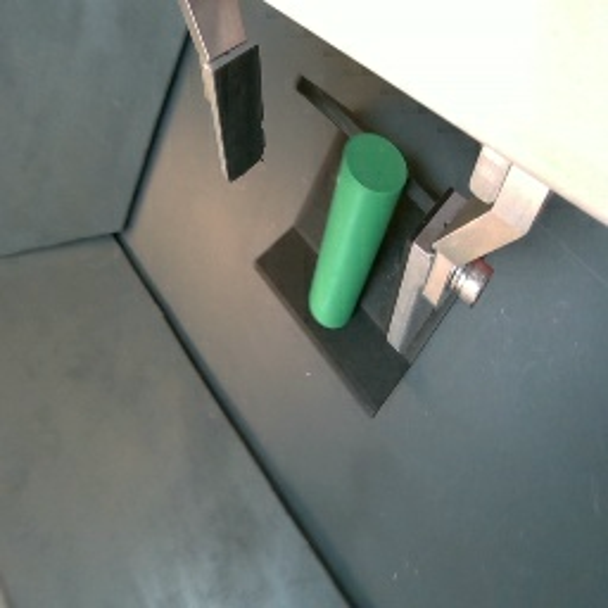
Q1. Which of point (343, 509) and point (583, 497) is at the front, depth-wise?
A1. It looks like point (583, 497) is nearer.

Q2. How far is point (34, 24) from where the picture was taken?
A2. 31.7 cm, roughly.

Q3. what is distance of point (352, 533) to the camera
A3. 29.9 cm, roughly.

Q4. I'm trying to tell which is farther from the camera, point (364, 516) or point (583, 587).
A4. Point (364, 516) lies farther out.

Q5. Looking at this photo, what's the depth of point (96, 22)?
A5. Point (96, 22) sits about 32.0 cm away.

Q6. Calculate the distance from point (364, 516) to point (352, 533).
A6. 1.7 cm

